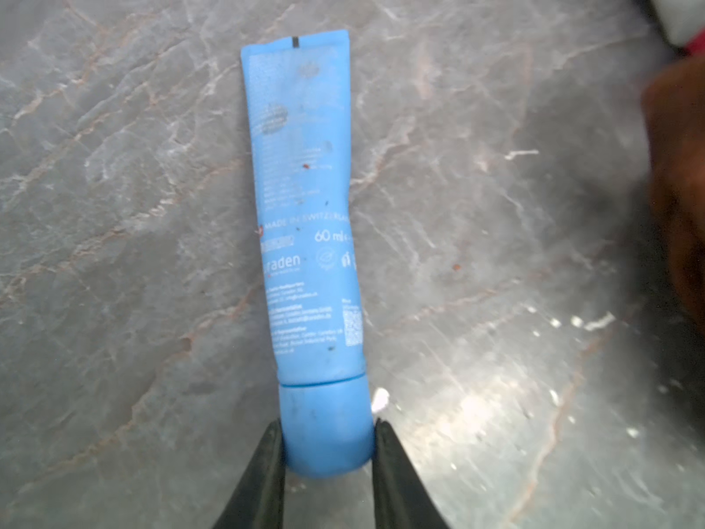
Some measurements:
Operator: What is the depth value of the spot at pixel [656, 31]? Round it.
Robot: Estimated at 16cm.
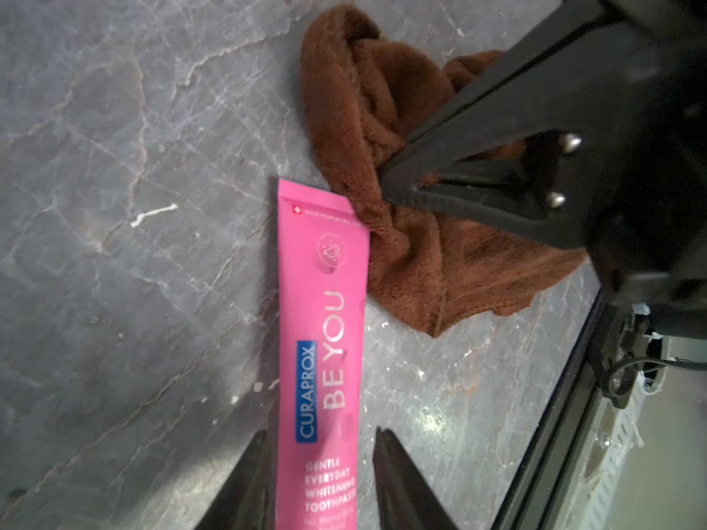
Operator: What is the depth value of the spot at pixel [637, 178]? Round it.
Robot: Estimated at 10cm.
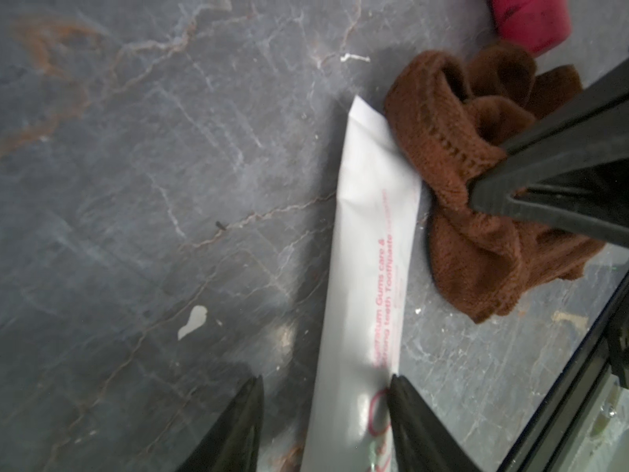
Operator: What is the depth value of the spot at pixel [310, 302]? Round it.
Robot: Estimated at 11cm.
